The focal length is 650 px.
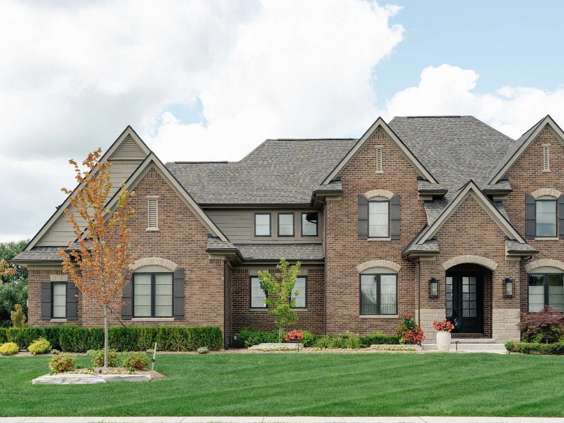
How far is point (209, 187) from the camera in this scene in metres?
29.8

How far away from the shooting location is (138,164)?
2788 centimetres

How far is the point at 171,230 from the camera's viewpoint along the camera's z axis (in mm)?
24542

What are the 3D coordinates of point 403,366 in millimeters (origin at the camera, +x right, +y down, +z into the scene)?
(3467, 4430, 18737)

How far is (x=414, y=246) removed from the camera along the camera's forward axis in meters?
24.5

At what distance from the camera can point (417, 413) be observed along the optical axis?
42.0ft

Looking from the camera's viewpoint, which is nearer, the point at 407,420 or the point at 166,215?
the point at 407,420

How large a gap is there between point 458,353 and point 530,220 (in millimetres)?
8367

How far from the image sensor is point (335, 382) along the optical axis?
636 inches

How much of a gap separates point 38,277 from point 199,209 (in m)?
7.53

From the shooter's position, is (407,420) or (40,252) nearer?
(407,420)

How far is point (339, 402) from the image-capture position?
44.9 ft

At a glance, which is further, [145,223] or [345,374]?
[145,223]

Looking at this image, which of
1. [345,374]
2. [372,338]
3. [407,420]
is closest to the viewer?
[407,420]

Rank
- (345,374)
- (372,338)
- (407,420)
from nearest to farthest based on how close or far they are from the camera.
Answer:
(407,420), (345,374), (372,338)

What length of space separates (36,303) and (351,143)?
16.9m

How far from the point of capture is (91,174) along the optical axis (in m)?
17.9

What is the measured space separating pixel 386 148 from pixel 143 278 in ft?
36.2

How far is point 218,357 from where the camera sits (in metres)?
21.0

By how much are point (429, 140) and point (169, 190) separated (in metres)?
13.3

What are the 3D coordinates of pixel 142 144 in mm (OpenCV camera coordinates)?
(-6022, -2880, 27646)

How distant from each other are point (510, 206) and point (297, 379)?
14.7m

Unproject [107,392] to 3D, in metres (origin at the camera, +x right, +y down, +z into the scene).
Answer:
(-4.09, 4.24, 14.98)
